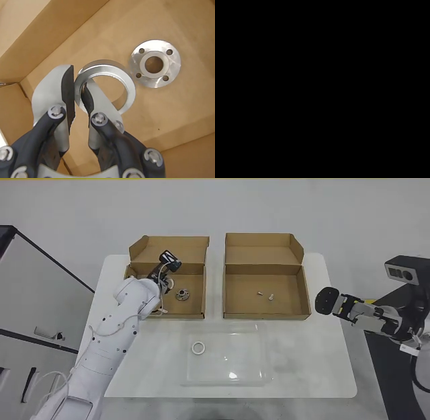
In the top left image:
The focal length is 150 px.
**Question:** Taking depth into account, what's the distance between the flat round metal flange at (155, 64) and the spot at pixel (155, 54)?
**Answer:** about 20 millimetres

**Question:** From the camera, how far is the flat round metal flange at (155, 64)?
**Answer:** about 188 millimetres

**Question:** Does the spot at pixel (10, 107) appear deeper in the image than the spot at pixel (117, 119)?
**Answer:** yes

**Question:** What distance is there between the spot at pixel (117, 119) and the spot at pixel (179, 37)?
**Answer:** about 135 millimetres

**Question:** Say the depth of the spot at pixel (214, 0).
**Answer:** about 161 millimetres

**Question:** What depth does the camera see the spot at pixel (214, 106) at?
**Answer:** about 183 millimetres

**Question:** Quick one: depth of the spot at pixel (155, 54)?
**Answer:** about 170 millimetres

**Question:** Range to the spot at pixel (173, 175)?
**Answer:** about 167 millimetres

